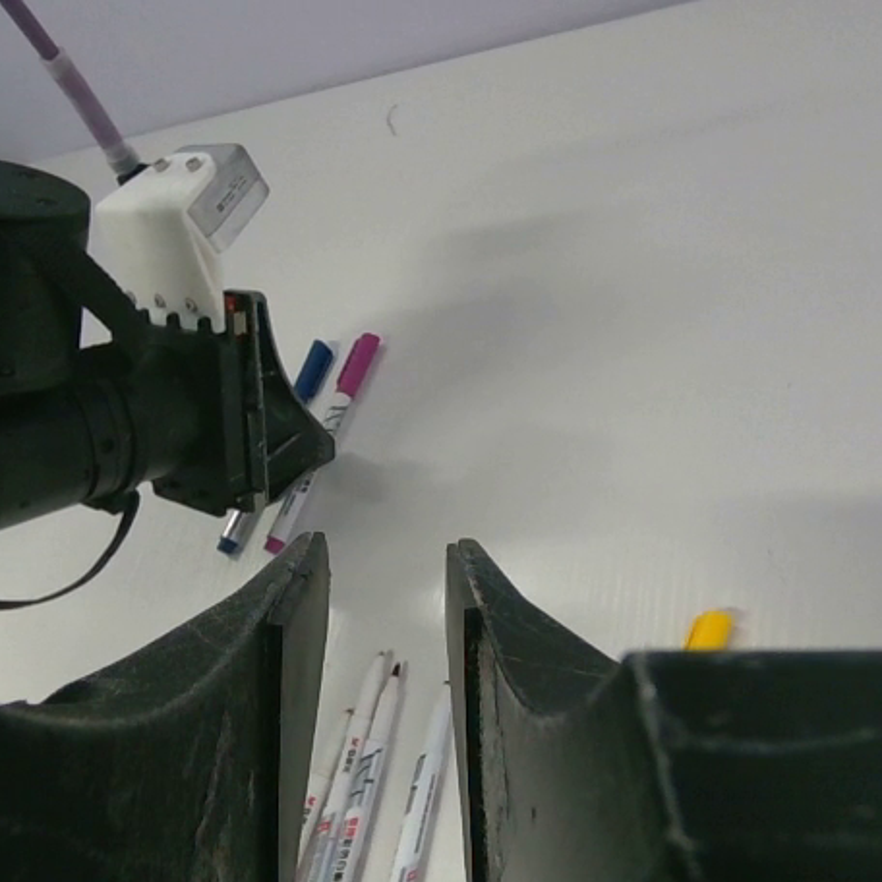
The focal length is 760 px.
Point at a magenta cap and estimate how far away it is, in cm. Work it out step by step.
Pixel: (366, 347)
Edges: (343, 393), (372, 334)
Size in the image = sqrt((372 - 343)^2 + (393 - 334)^2) = 66 px
True size ≈ 3.9 cm
Distance = focal length * true size / size in the image = 760 * 3.9 / 66 = 44.9 cm
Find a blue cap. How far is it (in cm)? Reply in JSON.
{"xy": [318, 362], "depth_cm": 46.2}
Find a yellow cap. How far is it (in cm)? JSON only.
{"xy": [714, 627], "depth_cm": 29.7}
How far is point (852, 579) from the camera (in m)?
0.290
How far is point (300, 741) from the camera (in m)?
0.106
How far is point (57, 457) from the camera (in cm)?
26.8
